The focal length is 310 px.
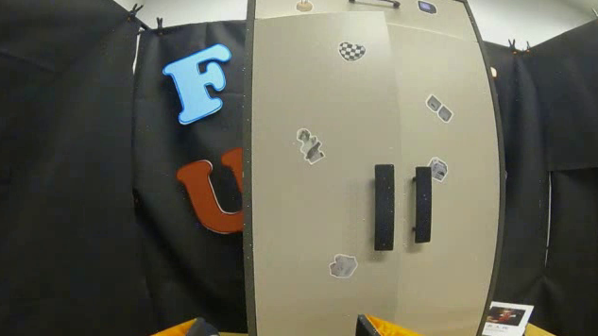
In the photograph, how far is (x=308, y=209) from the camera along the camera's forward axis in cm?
50.7

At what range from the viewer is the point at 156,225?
3.520ft

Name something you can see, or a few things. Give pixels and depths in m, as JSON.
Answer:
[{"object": "cabinet", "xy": [372, 175], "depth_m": 0.517}]

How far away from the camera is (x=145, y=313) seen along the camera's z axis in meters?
1.02

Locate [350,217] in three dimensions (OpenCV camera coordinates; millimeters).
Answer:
(89, 95, 511)

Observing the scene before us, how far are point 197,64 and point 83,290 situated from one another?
1.02 m

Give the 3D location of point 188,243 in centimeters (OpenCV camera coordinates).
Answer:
(-42.5, 32.4, 109.2)

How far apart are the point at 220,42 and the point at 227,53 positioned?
69mm

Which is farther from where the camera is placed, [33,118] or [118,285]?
[118,285]

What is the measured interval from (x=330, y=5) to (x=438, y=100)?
1.027 feet

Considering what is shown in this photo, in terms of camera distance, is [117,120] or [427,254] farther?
[117,120]

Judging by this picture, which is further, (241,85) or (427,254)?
(241,85)

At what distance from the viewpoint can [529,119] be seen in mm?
1154

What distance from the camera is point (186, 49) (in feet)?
3.65

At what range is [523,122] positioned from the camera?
1162 millimetres

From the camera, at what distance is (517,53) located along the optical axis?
3.900ft

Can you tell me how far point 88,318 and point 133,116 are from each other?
86.4cm

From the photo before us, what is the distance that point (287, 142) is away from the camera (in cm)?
51.2
